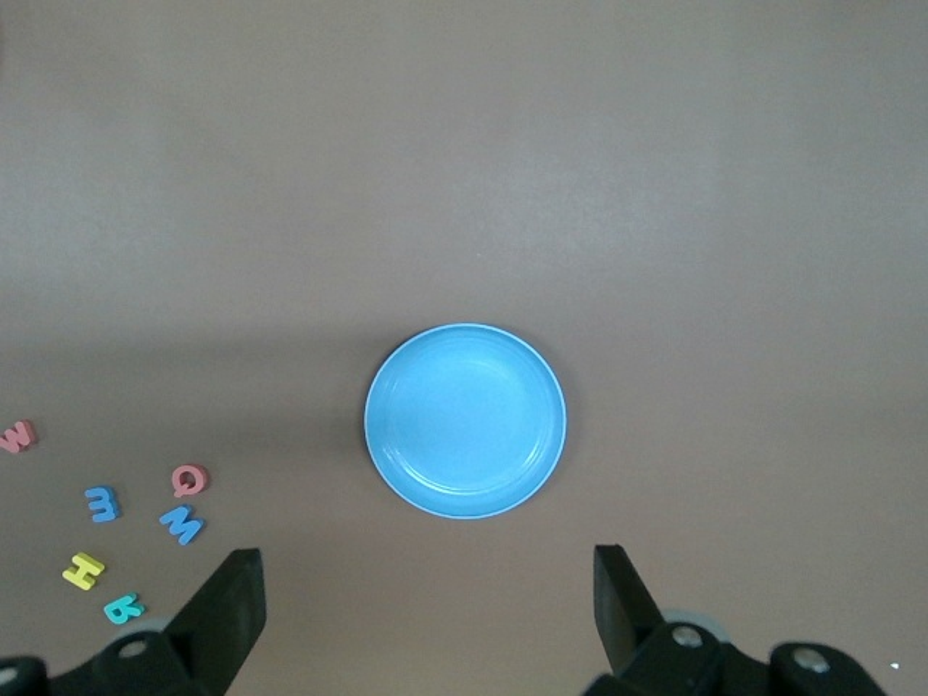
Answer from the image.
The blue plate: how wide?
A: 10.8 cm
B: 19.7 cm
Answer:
B
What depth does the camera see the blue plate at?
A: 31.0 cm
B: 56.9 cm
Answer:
B
